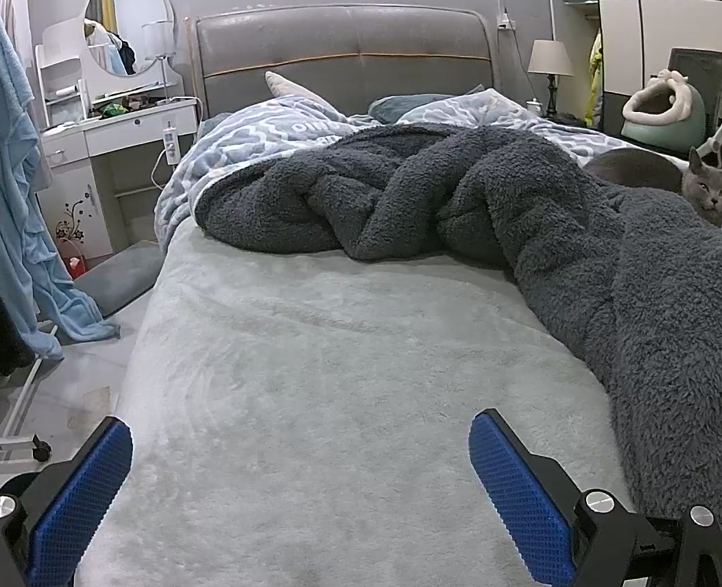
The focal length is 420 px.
Of the spot at 295,11 and the spot at 237,498, the more remote from the camera is the spot at 295,11.
Of the spot at 539,433 and the spot at 515,170, the more remote from the camera is the spot at 515,170.
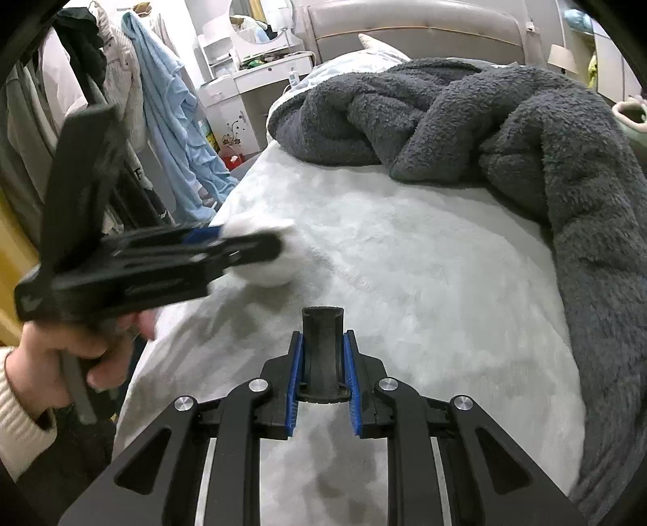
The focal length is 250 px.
Of the spot at 215,171 and the spot at 326,260, the more remote from the camera is the spot at 215,171.
Of the spot at 177,418 and the spot at 210,195, the more remote from the camera is the spot at 210,195.
